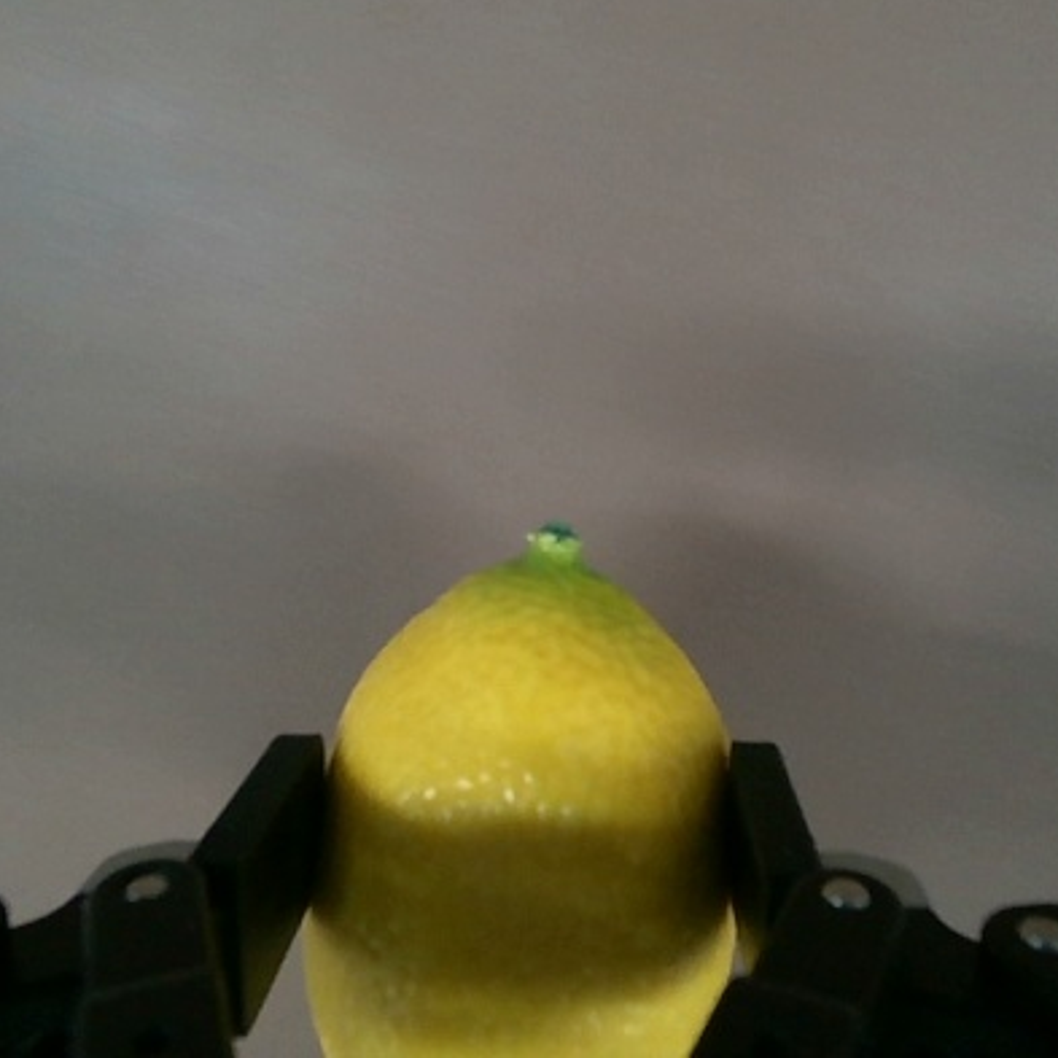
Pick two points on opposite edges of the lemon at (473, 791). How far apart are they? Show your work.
Real size ≈ 5.4 cm
Opposite edges: (329, 791), (720, 791)
Size in the image = 720 − 329 = 391 px
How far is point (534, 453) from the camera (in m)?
0.245
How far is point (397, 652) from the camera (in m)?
0.155
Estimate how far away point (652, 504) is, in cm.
24.6
